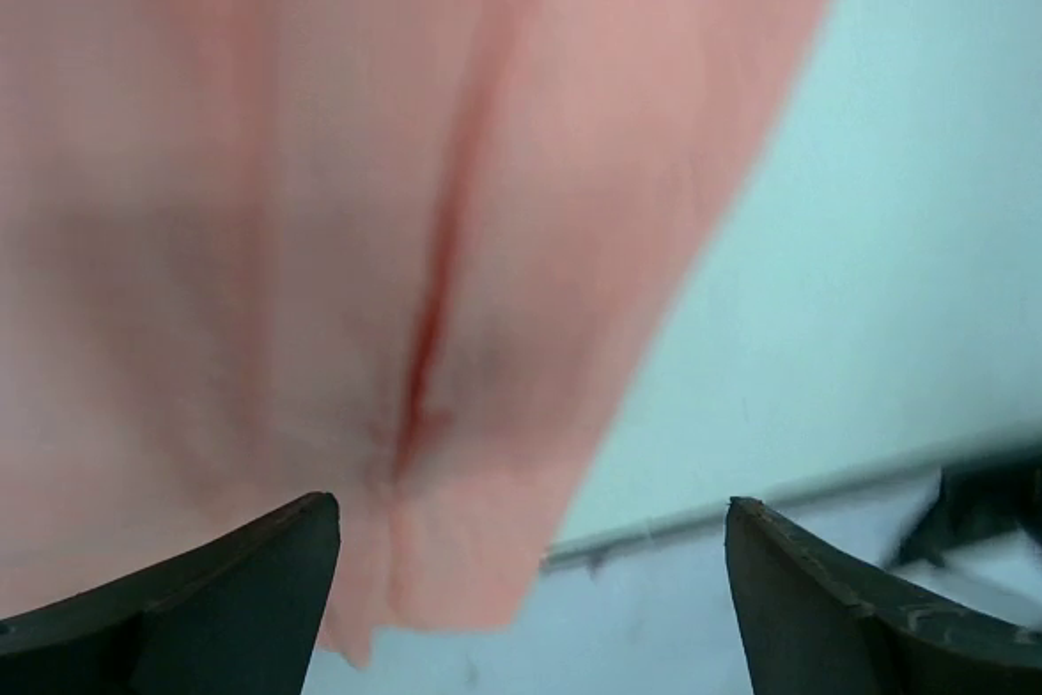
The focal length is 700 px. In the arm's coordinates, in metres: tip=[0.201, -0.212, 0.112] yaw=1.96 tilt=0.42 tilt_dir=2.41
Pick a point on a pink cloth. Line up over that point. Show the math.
Pink cloth: pixel (360, 249)
Going straight down, the gripper lands at: (420, 294)
Error right in the picture ≈ -0.015 m
Error up in the picture ≈ 0.018 m
Picture right, in the arm's axes = (cos(yaw), sin(yaw)) = (cos(1.96), sin(1.96)) = (-0.379, 0.925)
Picture up, in the arm's axes = (-sin(yaw), cos(yaw)) = (-0.925, -0.379)
Move = error right × picture right + error up × picture up = -0.015 × (-0.379, 0.925) + 0.018 × (-0.925, -0.379) = (-0.011, -0.021) m
New position = tip + move = (0.201, -0.212) + (-0.011, -0.021) = (0.190, -0.233) m
Length of the move = √((-0.011)² + (-0.021)²) = 0.024 m
Lined up before moving (within 0.02 m)? 0.024 ≥ 0.02, so no
